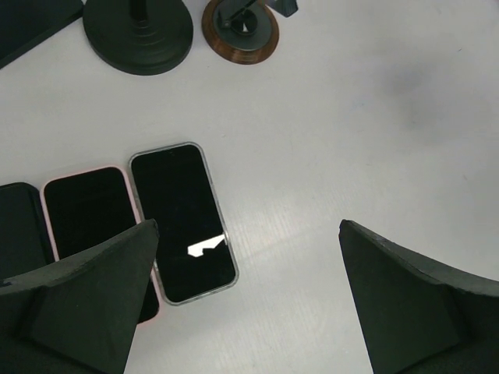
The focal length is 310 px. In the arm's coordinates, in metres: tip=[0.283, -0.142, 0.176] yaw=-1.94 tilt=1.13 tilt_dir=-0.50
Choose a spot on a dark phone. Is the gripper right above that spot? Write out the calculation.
Dark phone: at (195, 261)
Going straight down, the gripper lands at: (207, 244)
Gap right in the picture ≈ -0.012 m
Gap up in the picture ≈ -0.016 m
Picture right, in the arm's axes = (cos(yaw), sin(yaw)) = (cos(-1.94), sin(-1.94)) = (-0.361, -0.933)
Picture up, in the arm's axes = (-sin(yaw), cos(yaw)) = (0.933, -0.361)
Move = gap right · picture right + gap up · picture up = -0.012 · (-0.361, -0.933) + (-0.016) · (0.933, -0.361) = (-0.011, 0.017) m
New position = tip + move = (0.283, -0.142) + (-0.011, 0.017) = (0.272, -0.125) m
Length of the move = √((-0.011)² + 0.017²) = 0.02025 m
Lined up (within 0.02 m)? 0.02025 ≥ 0.02, so no
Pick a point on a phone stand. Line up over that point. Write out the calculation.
Phone stand: at (143, 37)
Going straight down, the gripper lands at: (207, 244)
Gap right in the picture ≈ -0.076 m
Gap up in the picture ≈ 0.212 m
Picture right, in the arm's axes = (cos(yaw), sin(yaw)) = (cos(-1.94), sin(-1.94)) = (-0.361, -0.933)
Picture up, in the arm's axes = (-sin(yaw), cos(yaw)) = (0.933, -0.361)
Move = gap right · picture right + gap up · picture up = -0.076 · (-0.361, -0.933) + 0.212 · (0.933, -0.361) = (0.225, -0.006) m
New position = tip + move = (0.283, -0.142) + (0.225, -0.006) = (0.508, -0.148) m
Length of the move = √(0.225² + (-0.006)²) = 0.225 m
Already lined up (within 0.02 m)? 0.225 ≥ 0.02, so no
